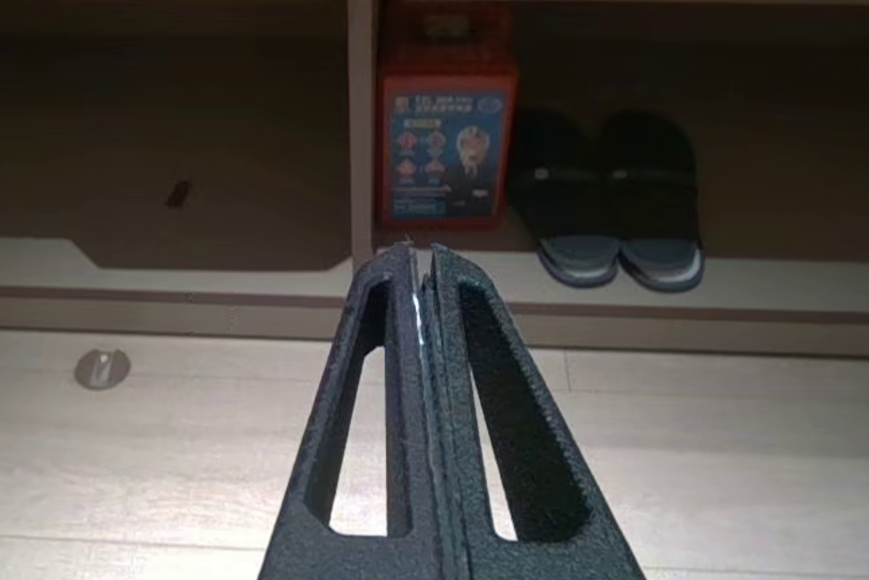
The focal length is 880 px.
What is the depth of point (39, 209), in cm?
101.6
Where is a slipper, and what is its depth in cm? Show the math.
Pixel: (647, 150)
Endpoints: (608, 205), (697, 197)
Size in pixels = √((697 - 608)² + (205 - 197)²) = 89 px
True size ≈ 10.0 cm
Distance = focal length × true size / size in pixels = 880 × 10.0 / 89 = 98.9 cm
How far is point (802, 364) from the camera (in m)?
0.934
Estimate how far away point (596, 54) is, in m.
1.202
